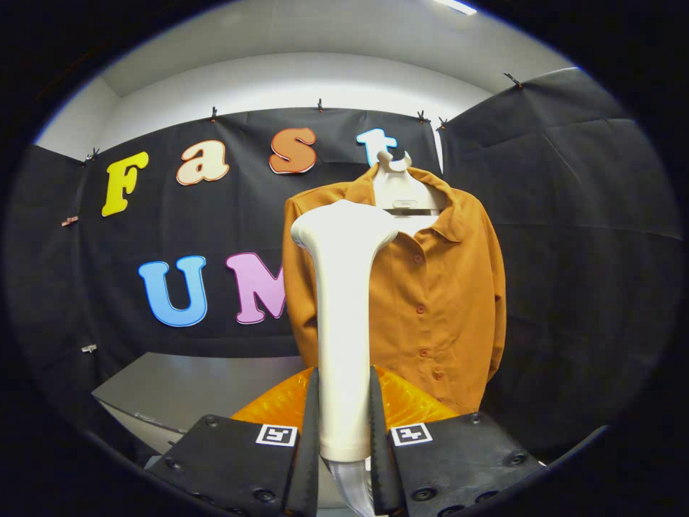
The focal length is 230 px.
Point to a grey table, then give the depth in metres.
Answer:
[190, 391], 0.321 metres

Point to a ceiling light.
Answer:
(456, 5)

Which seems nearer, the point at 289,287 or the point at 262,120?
the point at 289,287

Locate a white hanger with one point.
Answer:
(395, 190)

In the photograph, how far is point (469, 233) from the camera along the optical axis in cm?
40.5

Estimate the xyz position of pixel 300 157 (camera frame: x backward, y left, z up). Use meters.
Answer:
(-0.893, 0.184, 0.487)

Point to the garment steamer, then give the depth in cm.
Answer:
(341,316), 13.0 cm

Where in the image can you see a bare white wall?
[283,82]

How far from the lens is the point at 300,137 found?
34.98 inches

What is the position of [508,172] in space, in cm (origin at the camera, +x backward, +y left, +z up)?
(-69.2, -63.4, 39.2)

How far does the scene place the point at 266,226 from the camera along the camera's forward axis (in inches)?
34.07

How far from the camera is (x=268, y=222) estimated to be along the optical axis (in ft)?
2.846

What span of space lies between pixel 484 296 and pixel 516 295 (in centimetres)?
45.9

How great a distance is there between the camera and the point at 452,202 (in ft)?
1.284

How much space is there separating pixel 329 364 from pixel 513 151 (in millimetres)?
996

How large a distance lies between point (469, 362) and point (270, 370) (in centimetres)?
42.5

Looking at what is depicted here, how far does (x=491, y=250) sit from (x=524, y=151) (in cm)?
57.9

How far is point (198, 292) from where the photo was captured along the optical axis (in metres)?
0.782

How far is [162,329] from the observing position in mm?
720

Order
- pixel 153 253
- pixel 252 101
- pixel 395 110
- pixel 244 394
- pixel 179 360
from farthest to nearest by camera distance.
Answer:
1. pixel 395 110
2. pixel 252 101
3. pixel 153 253
4. pixel 179 360
5. pixel 244 394

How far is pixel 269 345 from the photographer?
866 millimetres

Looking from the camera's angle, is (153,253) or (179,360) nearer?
(179,360)
